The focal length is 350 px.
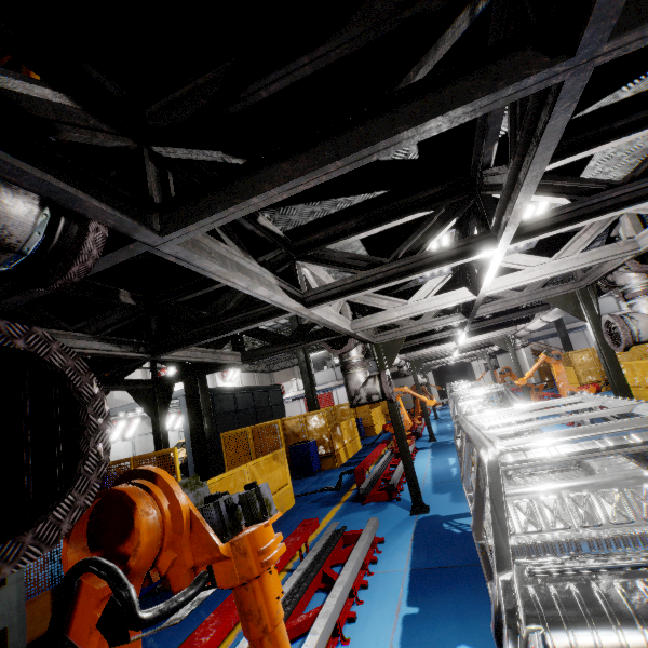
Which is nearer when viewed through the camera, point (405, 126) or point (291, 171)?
point (405, 126)

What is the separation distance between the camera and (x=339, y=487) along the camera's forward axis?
31.1 feet

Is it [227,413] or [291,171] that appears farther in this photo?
[227,413]

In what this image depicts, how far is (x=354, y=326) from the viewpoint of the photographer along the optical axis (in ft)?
18.3

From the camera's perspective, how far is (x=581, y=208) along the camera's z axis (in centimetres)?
300

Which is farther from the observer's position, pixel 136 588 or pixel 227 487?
pixel 227 487

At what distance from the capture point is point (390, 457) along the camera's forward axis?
36.6 ft

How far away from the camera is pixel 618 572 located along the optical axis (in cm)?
160

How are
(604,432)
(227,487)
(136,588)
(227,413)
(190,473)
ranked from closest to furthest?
1. (136,588)
2. (604,432)
3. (227,487)
4. (190,473)
5. (227,413)

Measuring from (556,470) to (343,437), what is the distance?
11221 millimetres

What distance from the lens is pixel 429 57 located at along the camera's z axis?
4.91 feet

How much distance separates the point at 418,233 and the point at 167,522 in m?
3.08

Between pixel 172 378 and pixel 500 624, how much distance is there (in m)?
6.15

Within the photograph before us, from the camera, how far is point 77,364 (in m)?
1.02

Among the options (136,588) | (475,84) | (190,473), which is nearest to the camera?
(136,588)

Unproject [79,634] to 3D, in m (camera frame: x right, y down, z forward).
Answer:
(-0.80, 1.01, 1.11)

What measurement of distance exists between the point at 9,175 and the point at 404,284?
19.0 ft

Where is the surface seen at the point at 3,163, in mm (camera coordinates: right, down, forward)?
(-1077, -539, 1181)

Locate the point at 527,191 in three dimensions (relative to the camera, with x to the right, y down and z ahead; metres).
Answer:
(1.29, -0.83, 2.19)

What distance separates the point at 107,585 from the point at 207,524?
1.09 ft

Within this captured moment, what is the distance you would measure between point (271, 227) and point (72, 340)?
2.23 meters

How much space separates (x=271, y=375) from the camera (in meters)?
45.3

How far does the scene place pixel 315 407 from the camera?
50.5 feet
